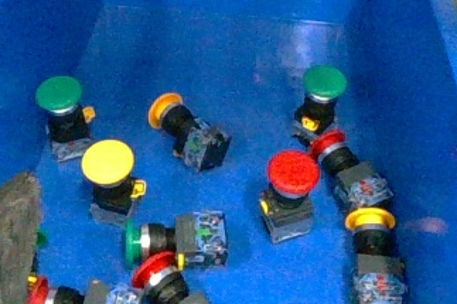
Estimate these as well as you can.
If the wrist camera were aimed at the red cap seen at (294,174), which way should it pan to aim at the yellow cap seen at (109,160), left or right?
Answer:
Left.
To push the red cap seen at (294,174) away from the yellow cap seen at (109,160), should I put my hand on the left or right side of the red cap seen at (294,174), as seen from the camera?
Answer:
Left.
